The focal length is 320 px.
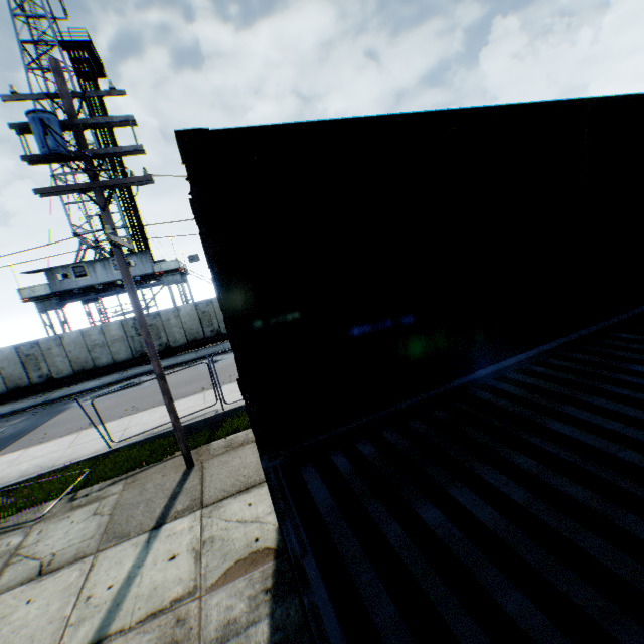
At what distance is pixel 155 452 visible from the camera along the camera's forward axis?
33.0 ft

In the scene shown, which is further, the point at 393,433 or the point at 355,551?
the point at 393,433

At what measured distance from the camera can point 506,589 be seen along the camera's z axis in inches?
65.8

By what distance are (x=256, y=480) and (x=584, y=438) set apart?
22.4 feet

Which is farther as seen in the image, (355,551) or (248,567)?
(248,567)

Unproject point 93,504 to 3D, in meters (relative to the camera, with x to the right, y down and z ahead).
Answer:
(-5.73, 4.57, 8.06)

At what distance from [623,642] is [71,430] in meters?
17.8

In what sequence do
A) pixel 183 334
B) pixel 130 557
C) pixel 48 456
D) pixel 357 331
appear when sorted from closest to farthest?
pixel 357 331, pixel 130 557, pixel 48 456, pixel 183 334

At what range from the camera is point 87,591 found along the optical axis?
564cm

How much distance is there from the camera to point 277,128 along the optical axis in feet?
9.73

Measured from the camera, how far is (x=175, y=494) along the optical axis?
775cm

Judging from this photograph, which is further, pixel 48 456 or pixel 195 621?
pixel 48 456

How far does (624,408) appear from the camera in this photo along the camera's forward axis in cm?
285

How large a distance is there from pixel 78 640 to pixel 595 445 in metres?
7.31

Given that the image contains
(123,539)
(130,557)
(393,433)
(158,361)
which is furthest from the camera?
(158,361)

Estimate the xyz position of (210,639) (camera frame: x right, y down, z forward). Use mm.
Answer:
(-1539, 4394, 4457)

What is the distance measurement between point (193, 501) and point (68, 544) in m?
2.59

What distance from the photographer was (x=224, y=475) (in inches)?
317

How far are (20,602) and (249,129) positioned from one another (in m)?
8.66

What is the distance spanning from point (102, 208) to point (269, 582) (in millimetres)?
8205

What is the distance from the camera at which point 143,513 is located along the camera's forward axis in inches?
288

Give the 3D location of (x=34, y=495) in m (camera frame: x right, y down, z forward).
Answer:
(-8.04, 4.86, 9.01)

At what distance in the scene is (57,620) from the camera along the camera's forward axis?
5.23m
